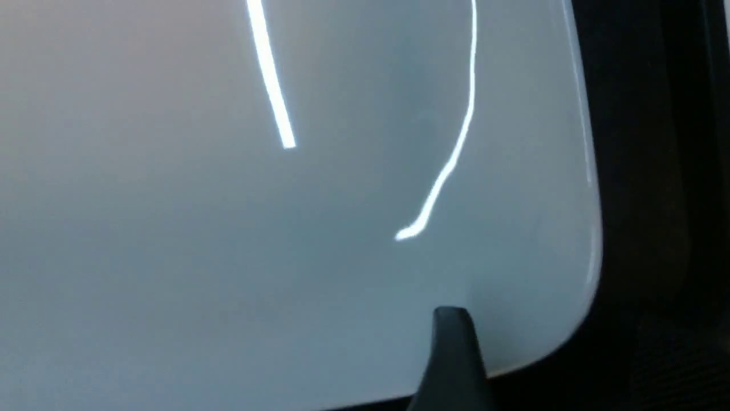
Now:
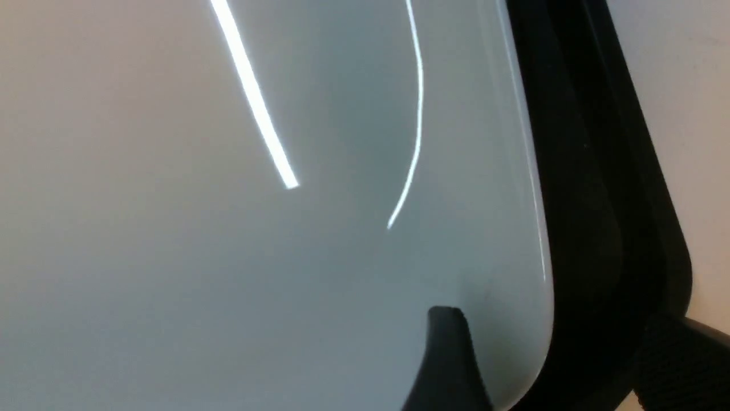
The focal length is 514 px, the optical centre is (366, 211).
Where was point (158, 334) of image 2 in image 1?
[211, 258]
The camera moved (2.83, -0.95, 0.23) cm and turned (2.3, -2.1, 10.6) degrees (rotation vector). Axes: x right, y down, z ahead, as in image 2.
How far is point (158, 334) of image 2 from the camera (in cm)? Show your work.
In image 1: (211, 258)
Lens distortion: small
Corrected for the turn = (211, 258) rotated by (-2.3, 2.1, -10.6) degrees = (244, 304)
Disparity in x = 244 - 158 = 86 px
Pixels from centre = 244 - 366 = -122 px
Depth = (focal length * move right - pixels from centre * move ahead) / disparity = (514 * 2.83 - (-122) * 0.23) / 86 = (1454.62 - (-28.06)) / 86 = 1482.68 / 86 = 17.2 cm
